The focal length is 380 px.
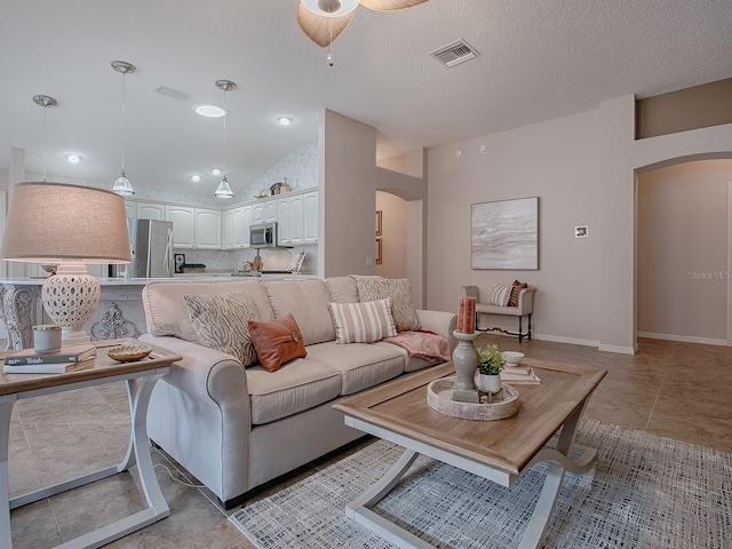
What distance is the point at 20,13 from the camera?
9.99 ft

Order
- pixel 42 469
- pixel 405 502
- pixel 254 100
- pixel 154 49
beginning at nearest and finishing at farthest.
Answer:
pixel 405 502 < pixel 42 469 < pixel 154 49 < pixel 254 100

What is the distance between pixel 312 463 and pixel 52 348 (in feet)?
4.29

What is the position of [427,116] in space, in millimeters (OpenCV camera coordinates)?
(820, -2123, 5152)

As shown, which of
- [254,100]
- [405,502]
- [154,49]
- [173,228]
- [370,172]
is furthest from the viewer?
[173,228]

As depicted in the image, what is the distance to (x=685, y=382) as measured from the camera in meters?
3.50

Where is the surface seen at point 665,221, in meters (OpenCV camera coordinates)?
(4.30, -0.76, 5.52)

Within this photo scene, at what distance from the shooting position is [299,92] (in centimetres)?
441

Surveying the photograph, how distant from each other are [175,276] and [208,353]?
5678 millimetres

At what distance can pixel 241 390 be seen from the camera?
66.2 inches

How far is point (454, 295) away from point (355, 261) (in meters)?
2.01

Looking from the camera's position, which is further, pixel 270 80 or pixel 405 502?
pixel 270 80

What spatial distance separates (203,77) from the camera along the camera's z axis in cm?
404

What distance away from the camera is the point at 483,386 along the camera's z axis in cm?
159

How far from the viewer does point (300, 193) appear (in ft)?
18.3

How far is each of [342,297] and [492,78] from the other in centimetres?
298

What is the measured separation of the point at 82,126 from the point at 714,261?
27.8ft

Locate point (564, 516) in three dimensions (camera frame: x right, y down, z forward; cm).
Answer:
(83, 101, 160)

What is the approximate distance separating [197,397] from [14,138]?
5.65 metres

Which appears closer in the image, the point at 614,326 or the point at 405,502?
the point at 405,502

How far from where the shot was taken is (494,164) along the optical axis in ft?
19.2

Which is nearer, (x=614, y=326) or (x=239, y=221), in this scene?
(x=614, y=326)

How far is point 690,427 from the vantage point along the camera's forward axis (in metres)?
2.53
